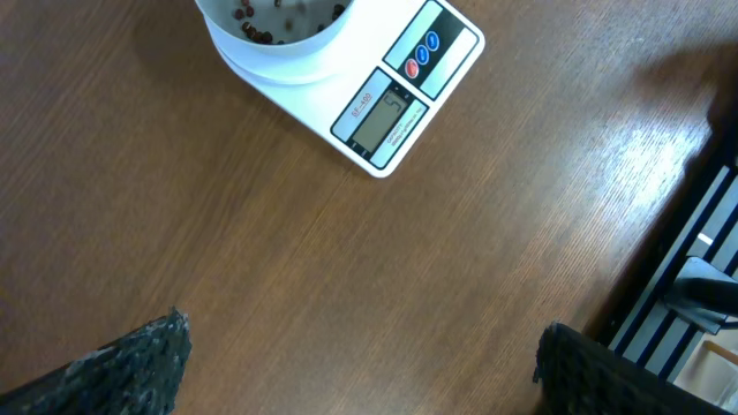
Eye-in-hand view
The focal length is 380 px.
Query: What is the depth gap between the gripper fingertips and the blue MODE button at pixel 431,38, along the approach direction only? Roughly is fine. Don't use digits.
Result: twenty-seven centimetres
Query: Give the lateral move that would center the gripper on the red button at pixel 411,65. Roughly is fine. Don't use digits.
Result: right: three centimetres
Query: where's the scale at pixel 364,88 from the tool tip, lateral vertical and depth
Roughly is fine. Don't use digits.
Result: left: zero centimetres, up: three centimetres, forward: twenty-five centimetres
Query: How much approach distance remains between the fingertips and the red button at pixel 411,65? Roughly is fine. Don't use digits.
Result: twenty-six centimetres
